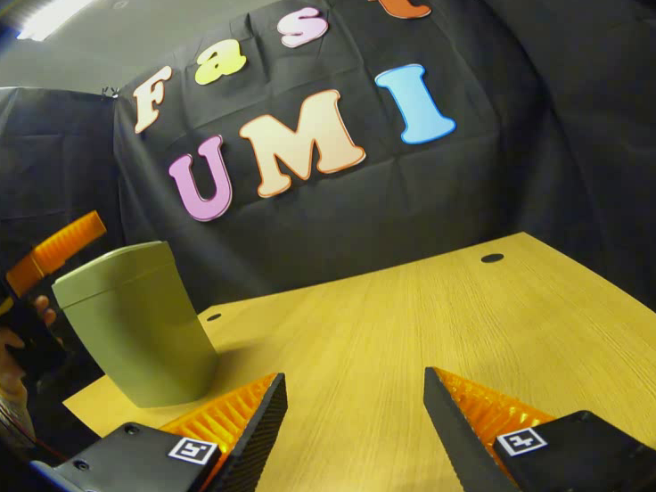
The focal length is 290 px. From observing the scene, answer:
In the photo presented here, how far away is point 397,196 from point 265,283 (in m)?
0.550

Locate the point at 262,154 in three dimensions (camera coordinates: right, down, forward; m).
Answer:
(-0.216, -0.344, 0.910)

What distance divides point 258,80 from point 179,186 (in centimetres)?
54.6

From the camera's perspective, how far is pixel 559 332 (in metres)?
0.267

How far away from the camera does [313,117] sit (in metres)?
0.841

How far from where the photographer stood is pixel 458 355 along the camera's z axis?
1.029 feet

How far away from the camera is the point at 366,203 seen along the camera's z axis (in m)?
0.827

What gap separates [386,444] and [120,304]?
15.37 inches

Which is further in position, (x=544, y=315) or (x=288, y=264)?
(x=288, y=264)

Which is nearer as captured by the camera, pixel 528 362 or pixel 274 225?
pixel 528 362

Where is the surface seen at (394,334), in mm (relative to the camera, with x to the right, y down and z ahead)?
(103, 154, 427)

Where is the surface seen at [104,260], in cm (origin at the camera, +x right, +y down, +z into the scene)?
(-31.4, 1.3, 32.2)

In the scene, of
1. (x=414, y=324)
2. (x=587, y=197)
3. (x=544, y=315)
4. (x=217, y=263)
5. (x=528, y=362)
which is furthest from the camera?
(x=217, y=263)

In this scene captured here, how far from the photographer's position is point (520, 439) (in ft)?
0.183

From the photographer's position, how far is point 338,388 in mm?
329

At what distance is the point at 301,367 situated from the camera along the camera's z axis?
414 millimetres

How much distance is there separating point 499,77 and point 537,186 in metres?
0.408

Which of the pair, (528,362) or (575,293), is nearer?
(528,362)

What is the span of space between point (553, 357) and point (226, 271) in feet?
3.359

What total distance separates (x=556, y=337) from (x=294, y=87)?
3.318 ft

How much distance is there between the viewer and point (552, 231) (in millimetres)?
681

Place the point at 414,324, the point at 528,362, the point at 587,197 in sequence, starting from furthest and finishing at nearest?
the point at 587,197
the point at 414,324
the point at 528,362

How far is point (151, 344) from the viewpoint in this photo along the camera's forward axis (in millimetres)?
350
